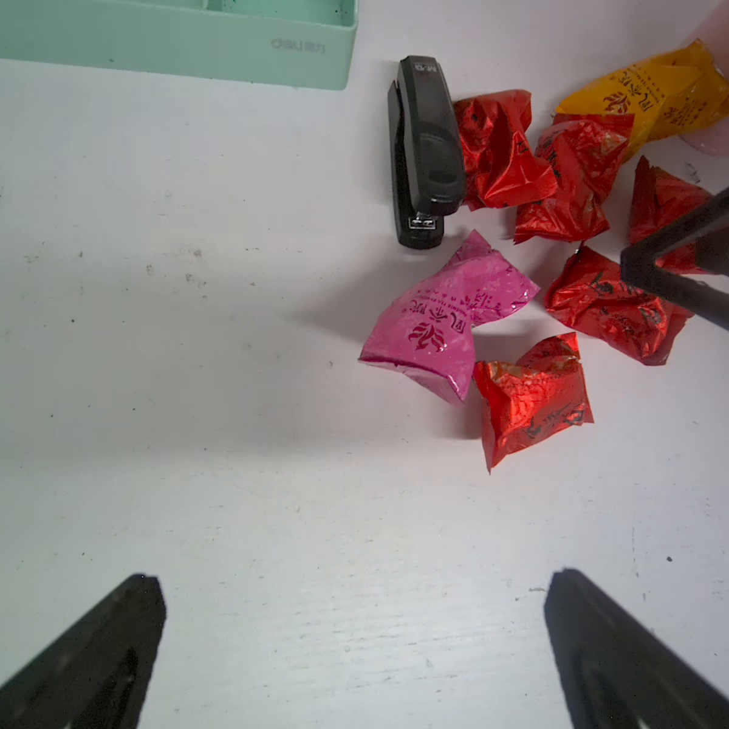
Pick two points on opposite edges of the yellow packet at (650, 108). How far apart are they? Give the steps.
Actual span: about 5.6 cm
Edge pixels: (633, 63), (662, 138)
Span in the image = sqrt((662 - 633)^2 + (138 - 63)^2) = 80 px
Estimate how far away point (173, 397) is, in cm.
22.2
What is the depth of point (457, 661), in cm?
22.3
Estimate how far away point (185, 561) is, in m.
0.210
